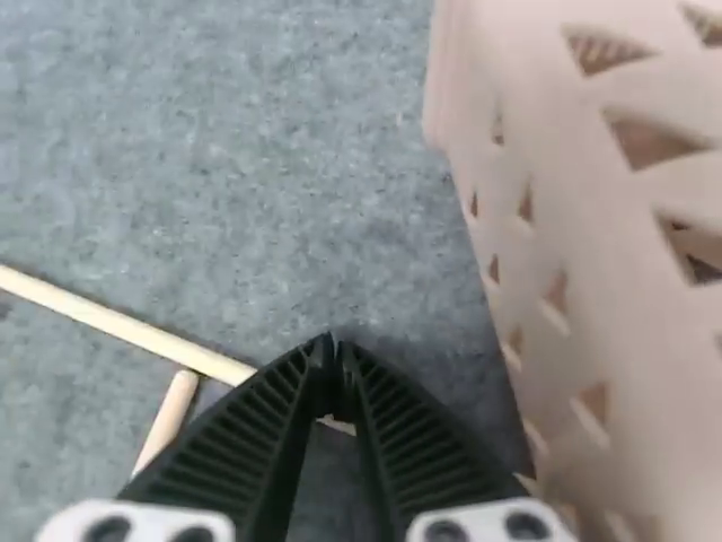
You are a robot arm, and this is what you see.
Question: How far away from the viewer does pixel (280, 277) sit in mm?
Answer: Approximately 137 mm.

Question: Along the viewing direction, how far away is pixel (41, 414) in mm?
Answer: Approximately 125 mm.

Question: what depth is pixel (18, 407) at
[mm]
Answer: Approximately 126 mm.

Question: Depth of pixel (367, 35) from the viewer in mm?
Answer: Approximately 169 mm.

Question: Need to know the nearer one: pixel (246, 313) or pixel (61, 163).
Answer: Pixel (246, 313).

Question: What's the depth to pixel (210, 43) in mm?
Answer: Approximately 170 mm.

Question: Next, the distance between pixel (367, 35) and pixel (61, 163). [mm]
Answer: Approximately 104 mm.

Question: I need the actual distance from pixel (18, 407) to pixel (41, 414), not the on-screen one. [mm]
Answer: Approximately 7 mm.

